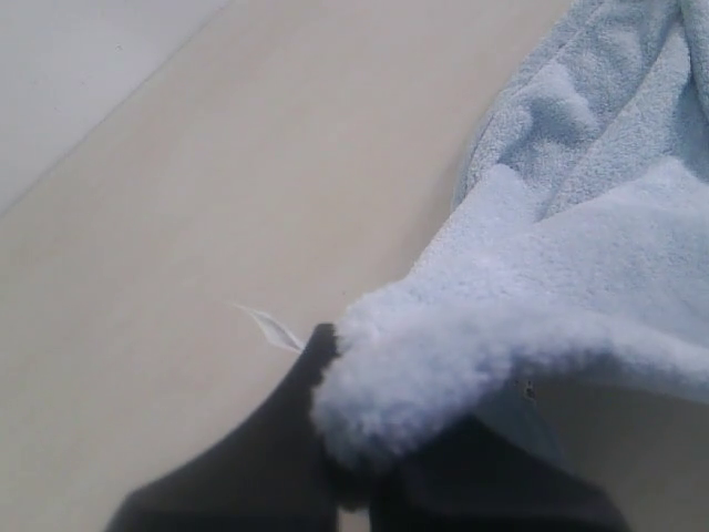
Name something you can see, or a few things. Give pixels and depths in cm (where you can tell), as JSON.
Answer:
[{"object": "towel", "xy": [576, 245]}, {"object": "small white tag", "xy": [271, 324], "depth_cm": 41.9}]

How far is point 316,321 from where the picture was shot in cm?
40.6

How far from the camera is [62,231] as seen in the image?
0.549m

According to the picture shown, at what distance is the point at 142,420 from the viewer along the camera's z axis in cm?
42.6

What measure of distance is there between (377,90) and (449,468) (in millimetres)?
444

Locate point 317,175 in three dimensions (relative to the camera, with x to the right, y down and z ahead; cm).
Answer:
(-3.0, -5.6, 46.2)

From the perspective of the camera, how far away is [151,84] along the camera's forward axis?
596 millimetres

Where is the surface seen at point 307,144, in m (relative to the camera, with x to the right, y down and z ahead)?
(-0.040, -0.085, 0.480)

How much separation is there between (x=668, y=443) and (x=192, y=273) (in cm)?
36.1

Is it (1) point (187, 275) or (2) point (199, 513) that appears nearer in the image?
(2) point (199, 513)

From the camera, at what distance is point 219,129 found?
0.528 metres

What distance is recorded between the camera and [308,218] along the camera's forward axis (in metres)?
0.447

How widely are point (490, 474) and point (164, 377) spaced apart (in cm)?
41.7

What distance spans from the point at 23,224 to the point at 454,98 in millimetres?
456

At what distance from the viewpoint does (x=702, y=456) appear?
290 millimetres

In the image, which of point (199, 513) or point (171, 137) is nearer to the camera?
point (199, 513)

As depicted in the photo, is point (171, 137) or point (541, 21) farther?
point (171, 137)

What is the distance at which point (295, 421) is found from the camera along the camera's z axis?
0.076 meters
